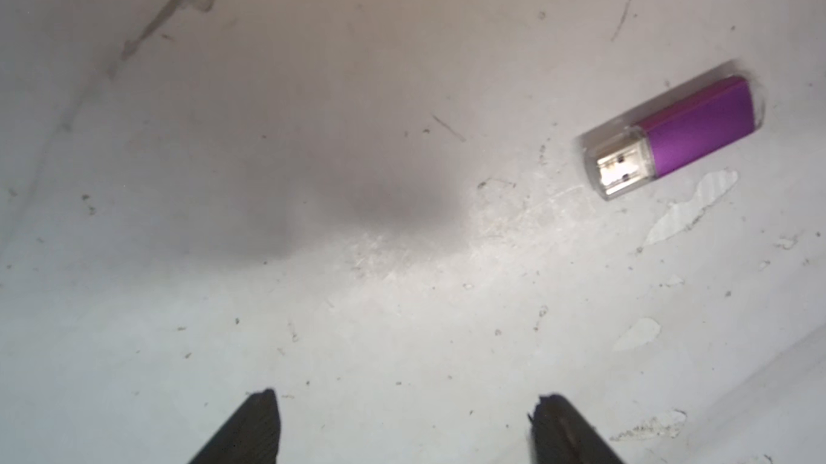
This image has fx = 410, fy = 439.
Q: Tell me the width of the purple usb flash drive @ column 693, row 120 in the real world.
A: 2.0 centimeters
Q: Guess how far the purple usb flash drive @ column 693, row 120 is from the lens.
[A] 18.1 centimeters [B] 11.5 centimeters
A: B
